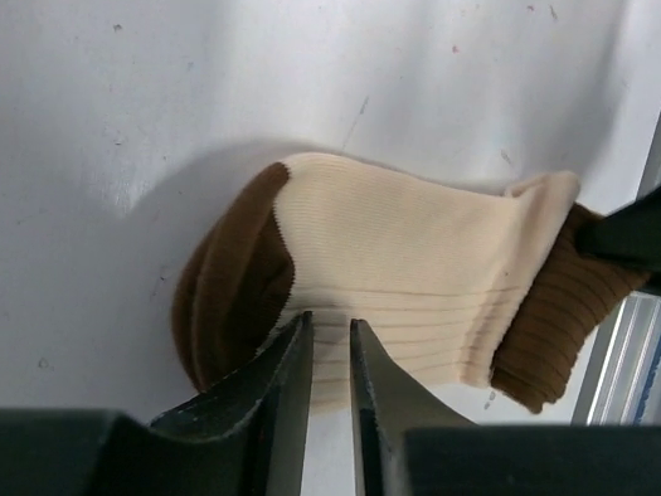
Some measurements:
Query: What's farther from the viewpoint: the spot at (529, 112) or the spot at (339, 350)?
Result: The spot at (529, 112) is the more distant one.
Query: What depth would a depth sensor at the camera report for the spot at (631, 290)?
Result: It's about 7.4 inches away.
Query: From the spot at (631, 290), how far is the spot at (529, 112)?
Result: approx 3.2 inches
